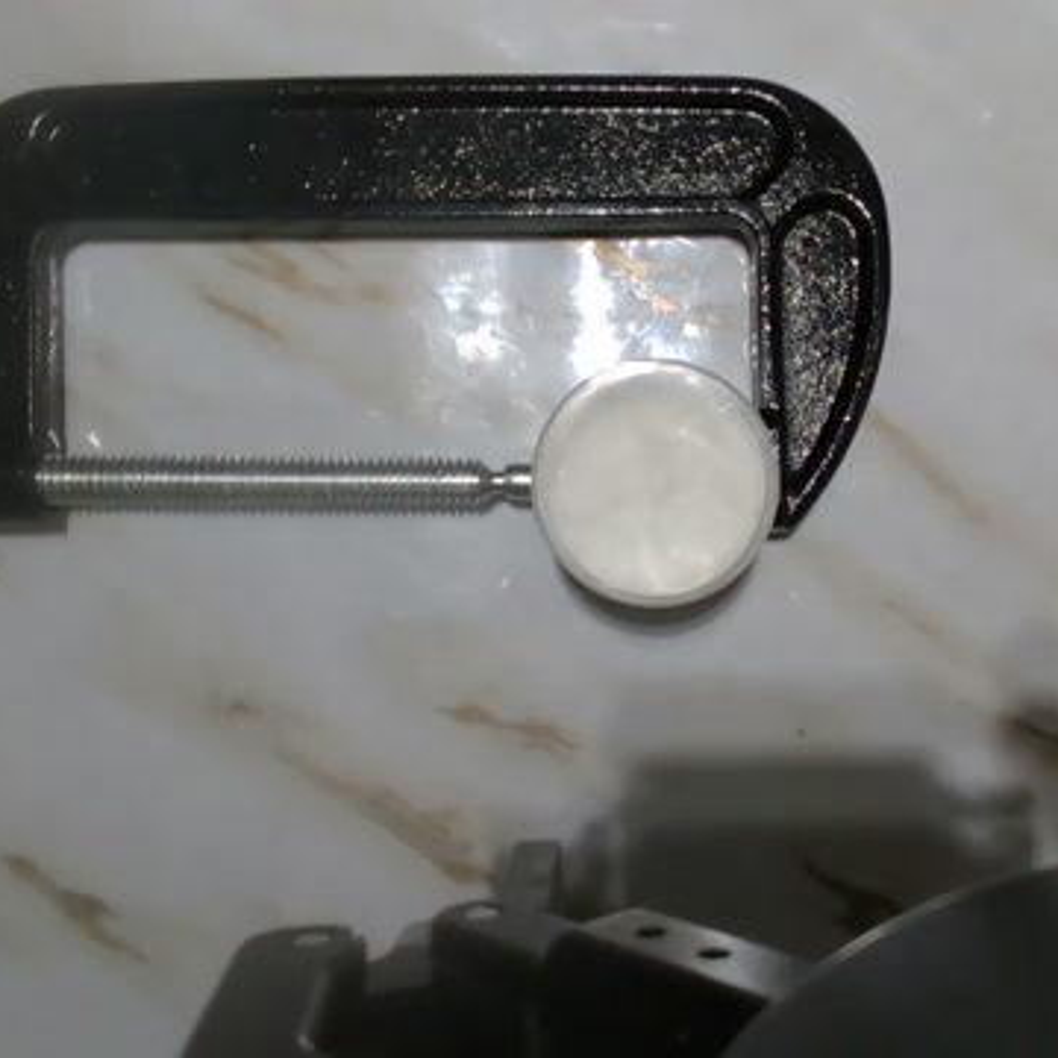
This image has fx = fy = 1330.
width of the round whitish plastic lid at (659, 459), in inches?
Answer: About 2.5 inches
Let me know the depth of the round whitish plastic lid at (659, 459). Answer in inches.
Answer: About 13.8 inches
